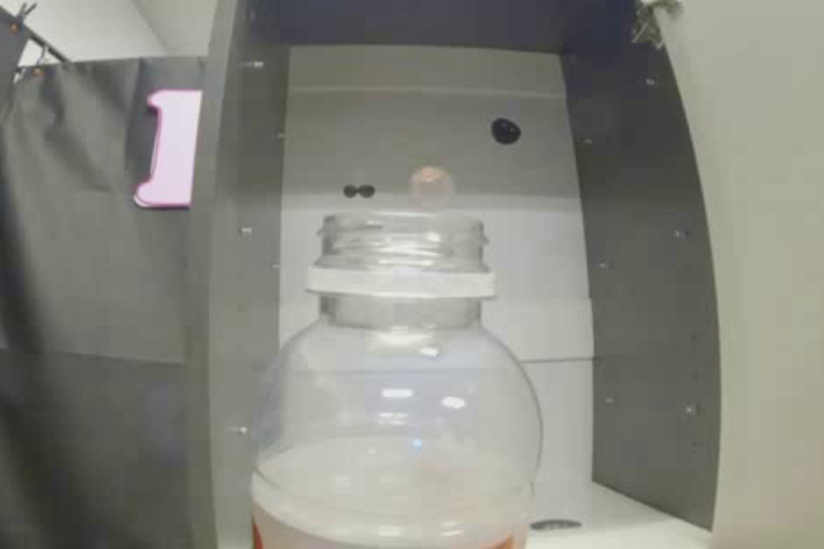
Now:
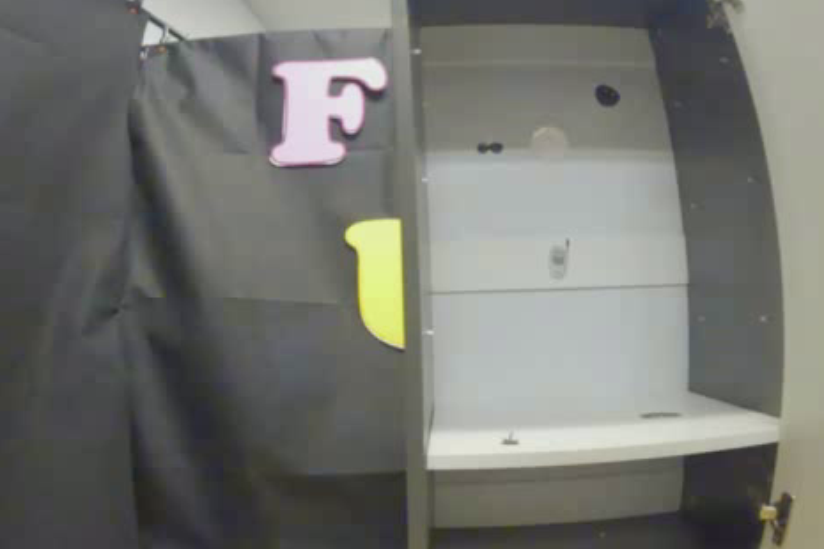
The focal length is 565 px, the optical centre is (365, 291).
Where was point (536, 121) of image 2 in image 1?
[417, 160]
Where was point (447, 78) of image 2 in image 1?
[316, 107]
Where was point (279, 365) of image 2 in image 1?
[126, 430]
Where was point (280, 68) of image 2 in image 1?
[157, 96]
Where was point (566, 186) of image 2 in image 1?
[446, 238]
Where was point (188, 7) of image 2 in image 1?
[80, 28]
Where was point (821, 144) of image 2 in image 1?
[787, 184]
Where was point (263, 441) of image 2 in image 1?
[110, 514]
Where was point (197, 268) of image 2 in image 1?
[44, 316]
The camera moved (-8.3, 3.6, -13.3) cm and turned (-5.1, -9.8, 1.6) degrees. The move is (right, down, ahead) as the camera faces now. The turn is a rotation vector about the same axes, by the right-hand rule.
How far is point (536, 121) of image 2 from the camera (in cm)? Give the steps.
Same point in image 1: (417, 160)
Lens distortion: too large to triangulate
Depth ~ 78.6 cm
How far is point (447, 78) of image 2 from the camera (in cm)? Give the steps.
Same point in image 1: (316, 107)
Lens distortion: too large to triangulate
Depth ~ 81.5 cm
